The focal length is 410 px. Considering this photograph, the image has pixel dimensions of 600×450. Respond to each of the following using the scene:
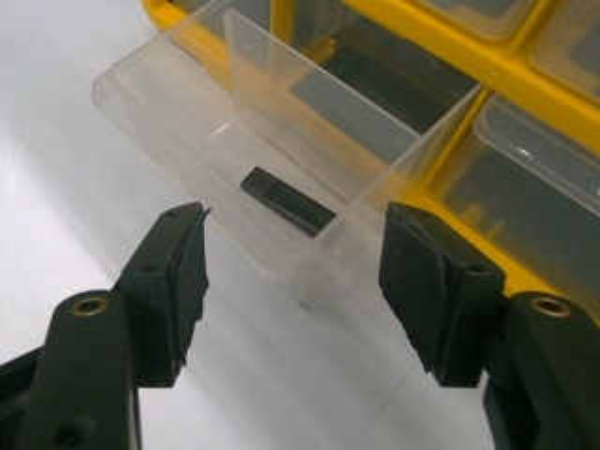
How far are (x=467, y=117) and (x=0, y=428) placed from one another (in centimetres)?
18.7

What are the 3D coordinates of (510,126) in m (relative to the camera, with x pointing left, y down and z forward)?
(-0.081, -0.038, 0.165)

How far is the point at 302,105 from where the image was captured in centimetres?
20.9

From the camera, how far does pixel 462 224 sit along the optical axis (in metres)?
0.234

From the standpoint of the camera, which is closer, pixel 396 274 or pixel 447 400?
pixel 396 274

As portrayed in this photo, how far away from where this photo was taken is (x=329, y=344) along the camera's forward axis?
0.222m

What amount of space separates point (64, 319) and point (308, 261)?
9.5 centimetres

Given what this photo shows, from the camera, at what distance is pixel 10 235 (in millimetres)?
233

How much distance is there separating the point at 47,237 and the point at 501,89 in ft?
0.815

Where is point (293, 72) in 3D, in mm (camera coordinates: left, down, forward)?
(3, -72, 191)

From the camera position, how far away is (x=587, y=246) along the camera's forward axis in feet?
0.618

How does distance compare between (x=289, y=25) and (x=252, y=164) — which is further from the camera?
(x=252, y=164)

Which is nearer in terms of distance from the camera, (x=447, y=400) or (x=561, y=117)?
(x=561, y=117)

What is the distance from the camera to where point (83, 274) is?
0.742 ft

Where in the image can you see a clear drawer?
[240,160]

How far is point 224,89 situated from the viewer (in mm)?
301

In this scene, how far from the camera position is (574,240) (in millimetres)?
191

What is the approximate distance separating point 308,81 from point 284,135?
0.067m
